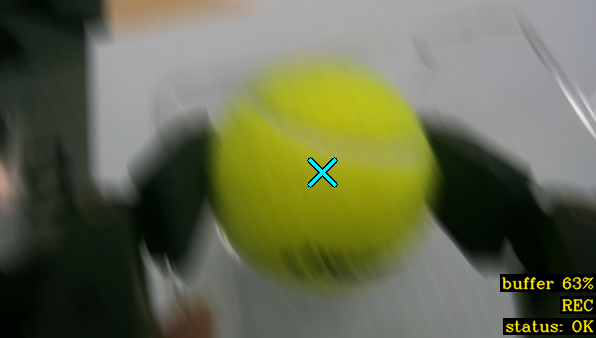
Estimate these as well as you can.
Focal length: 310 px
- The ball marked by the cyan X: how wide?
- 2.7 inches
